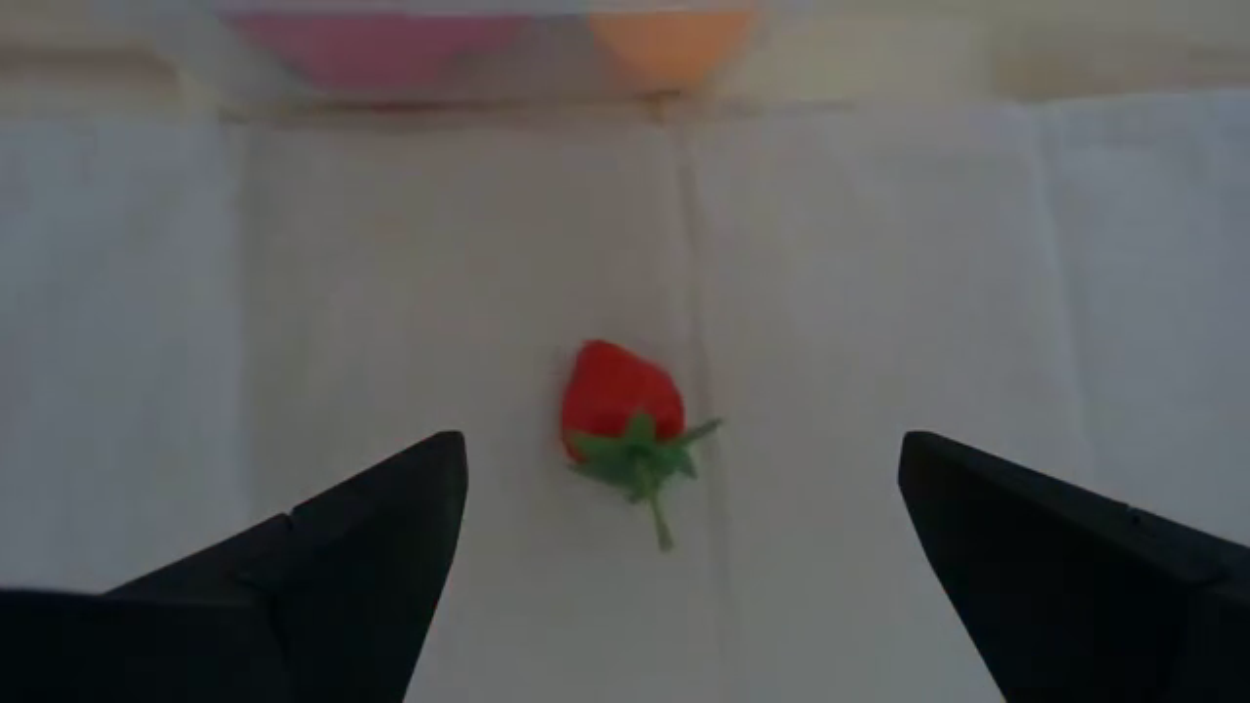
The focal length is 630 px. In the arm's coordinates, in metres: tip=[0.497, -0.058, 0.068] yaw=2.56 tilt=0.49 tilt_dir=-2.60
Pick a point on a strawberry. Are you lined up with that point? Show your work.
Strawberry: pixel (624, 414)
Where the gripper would land: (637, 452)
Offset right in the picture ≈ -0.002 m
Offset up in the picture ≈ 0.008 m
Picture right, in the arm's axes = (cos(yaw), sin(yaw)) = (cos(2.56), sin(2.56)) = (-0.836, 0.549)
Picture up, in the arm's axes = (-sin(yaw), cos(yaw)) = (-0.549, -0.836)
Move = offset right × picture right + offset up × picture up = -0.002 × (-0.836, 0.549) + 0.008 × (-0.549, -0.836) = (-0.003, -0.008) m
Target = tip + move = (0.497, -0.058) + (-0.003, -0.008) = (0.494, -0.066) m
Distance to move = √((-0.003)² + (-0.008)²) = 0.009 m
Lined up (within 0.02 m)? 0.009 < 0.02, so yes
